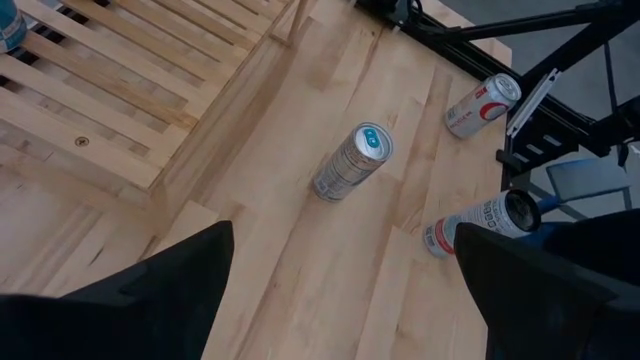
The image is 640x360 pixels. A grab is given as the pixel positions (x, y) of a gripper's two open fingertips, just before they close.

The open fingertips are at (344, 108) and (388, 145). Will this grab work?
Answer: No

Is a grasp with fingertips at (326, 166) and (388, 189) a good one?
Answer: No

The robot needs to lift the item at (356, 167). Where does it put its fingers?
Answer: [[339, 132], [382, 175]]

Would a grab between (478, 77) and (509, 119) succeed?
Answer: Yes

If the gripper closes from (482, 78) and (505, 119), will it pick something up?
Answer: Yes

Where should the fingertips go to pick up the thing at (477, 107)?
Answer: [[477, 79], [509, 117]]

